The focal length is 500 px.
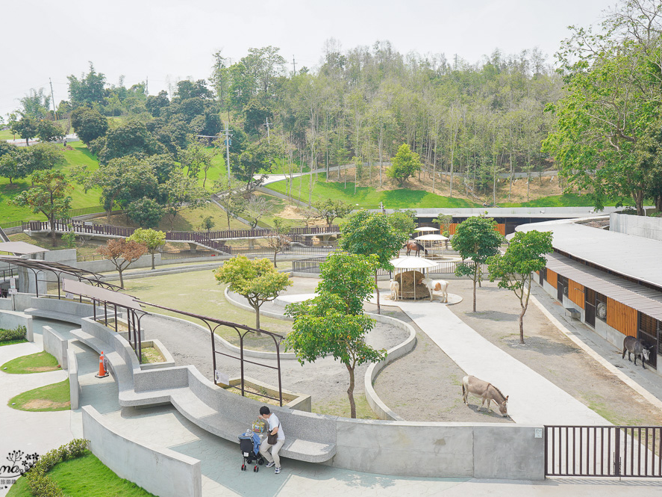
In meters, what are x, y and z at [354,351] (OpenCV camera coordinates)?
(0.59, 2.58, 12.43)

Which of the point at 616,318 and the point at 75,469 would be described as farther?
the point at 616,318

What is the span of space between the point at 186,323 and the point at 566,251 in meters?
18.5

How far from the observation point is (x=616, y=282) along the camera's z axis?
63.6 ft

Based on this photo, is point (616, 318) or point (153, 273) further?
point (153, 273)

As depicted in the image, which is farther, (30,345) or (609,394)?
(30,345)

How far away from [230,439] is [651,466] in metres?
9.04

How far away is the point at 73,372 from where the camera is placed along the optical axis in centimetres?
1560

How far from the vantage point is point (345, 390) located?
1539cm

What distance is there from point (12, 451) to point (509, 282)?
18.9 metres

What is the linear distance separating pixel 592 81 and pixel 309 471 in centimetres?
3767

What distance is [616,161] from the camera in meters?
37.8

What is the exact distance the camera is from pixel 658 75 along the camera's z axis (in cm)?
3618

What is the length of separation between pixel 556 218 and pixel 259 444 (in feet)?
180

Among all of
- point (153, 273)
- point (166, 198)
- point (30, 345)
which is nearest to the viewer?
point (30, 345)

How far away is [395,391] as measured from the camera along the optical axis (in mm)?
15219

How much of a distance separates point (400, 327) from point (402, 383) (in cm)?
687

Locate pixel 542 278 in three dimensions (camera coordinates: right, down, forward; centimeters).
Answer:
(1340, 190, 3179)

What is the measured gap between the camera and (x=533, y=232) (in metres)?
21.0

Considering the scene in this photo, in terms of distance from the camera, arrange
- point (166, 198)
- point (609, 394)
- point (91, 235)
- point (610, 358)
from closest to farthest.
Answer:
1. point (609, 394)
2. point (610, 358)
3. point (91, 235)
4. point (166, 198)

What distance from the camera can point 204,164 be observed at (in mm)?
71550

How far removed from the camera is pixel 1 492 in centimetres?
1098

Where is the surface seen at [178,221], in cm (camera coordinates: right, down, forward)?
(-1872, -330, 6057)
